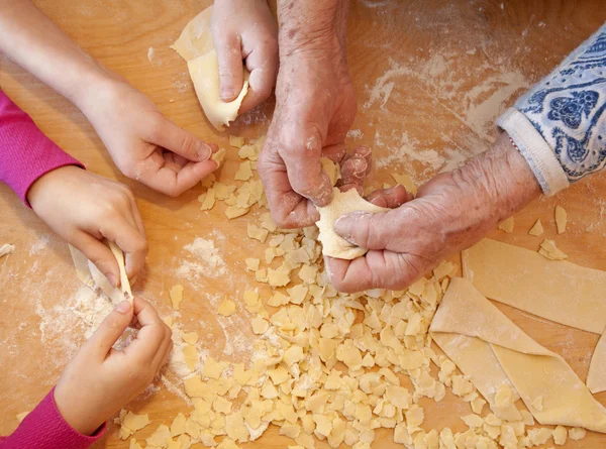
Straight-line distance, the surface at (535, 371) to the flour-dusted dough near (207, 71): 316 mm.
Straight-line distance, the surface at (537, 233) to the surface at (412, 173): 101 mm.
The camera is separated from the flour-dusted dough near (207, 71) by 608 mm.
